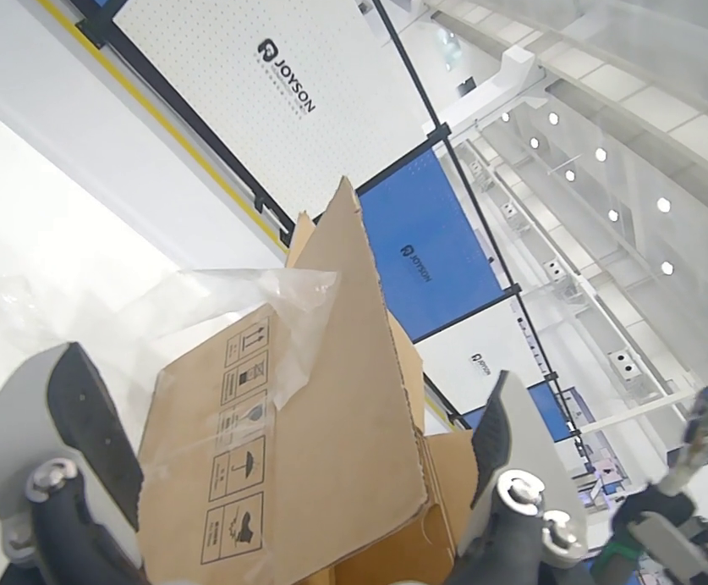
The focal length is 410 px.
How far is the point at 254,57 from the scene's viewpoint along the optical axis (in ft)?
6.780

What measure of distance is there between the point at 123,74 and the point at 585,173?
6.399m

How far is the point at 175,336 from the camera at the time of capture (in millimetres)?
433

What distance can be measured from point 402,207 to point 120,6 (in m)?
1.803

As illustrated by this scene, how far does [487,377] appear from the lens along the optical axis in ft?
12.834

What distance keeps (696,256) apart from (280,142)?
543.3 cm

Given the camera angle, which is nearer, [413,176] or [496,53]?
[413,176]

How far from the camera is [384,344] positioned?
0.176 meters

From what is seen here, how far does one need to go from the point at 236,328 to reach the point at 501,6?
24.209ft

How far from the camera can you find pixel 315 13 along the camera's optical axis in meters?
2.013

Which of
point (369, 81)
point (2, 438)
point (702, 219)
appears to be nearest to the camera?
point (2, 438)

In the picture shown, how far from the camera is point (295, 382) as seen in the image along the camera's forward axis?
9.23 inches

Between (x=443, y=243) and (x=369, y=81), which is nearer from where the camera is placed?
(x=369, y=81)

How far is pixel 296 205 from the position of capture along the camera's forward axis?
8.566 ft

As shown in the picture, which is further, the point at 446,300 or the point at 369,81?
the point at 446,300

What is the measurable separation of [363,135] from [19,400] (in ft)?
8.251

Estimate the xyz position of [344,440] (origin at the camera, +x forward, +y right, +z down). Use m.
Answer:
(0.172, -0.003, 0.065)

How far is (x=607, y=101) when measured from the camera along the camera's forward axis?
5403mm

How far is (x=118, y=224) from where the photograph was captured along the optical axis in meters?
0.448

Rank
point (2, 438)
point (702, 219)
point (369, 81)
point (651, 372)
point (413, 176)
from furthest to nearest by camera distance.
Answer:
point (651, 372)
point (702, 219)
point (413, 176)
point (369, 81)
point (2, 438)

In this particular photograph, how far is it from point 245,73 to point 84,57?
2.431 feet

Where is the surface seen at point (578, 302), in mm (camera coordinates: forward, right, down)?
(6531, 3325, 177)

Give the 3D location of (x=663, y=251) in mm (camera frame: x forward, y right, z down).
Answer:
(5899, 4087, -523)
